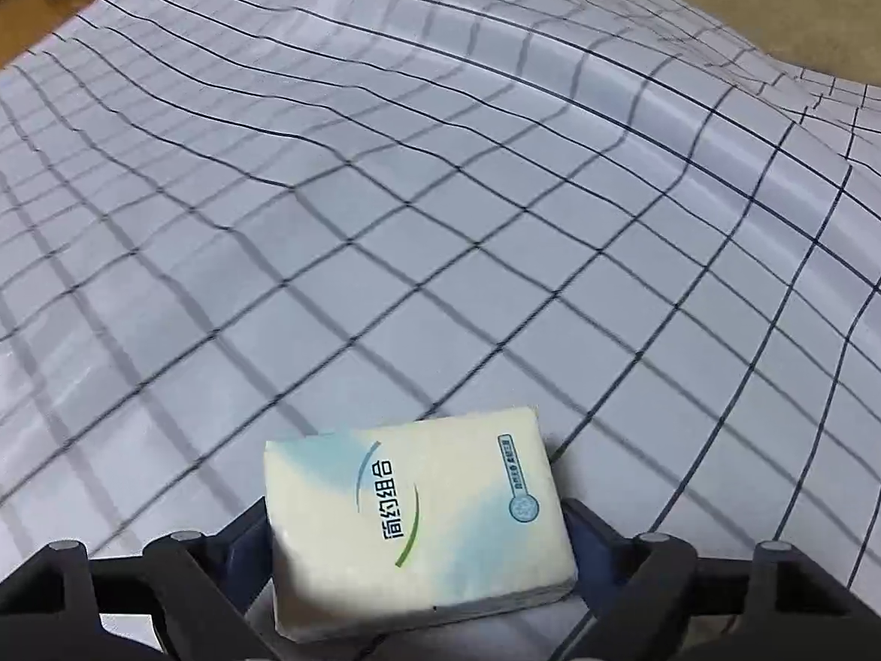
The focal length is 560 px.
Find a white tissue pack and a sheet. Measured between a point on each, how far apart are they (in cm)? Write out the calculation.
White tissue pack: pixel (420, 523), depth ≈ 12.3 cm
Sheet: pixel (362, 167), depth ≈ 25.3 cm
Gap in the image plane ≈ 13.6 cm
Depth gap = 25.3 - 12.3 = 13.0 cm
Distance = √(gap in the image plane² + depth gap²) = √(13.6² + 13.0²) = 18.8 cm
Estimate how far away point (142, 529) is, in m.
0.155
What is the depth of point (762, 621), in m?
0.065
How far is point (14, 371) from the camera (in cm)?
18.5
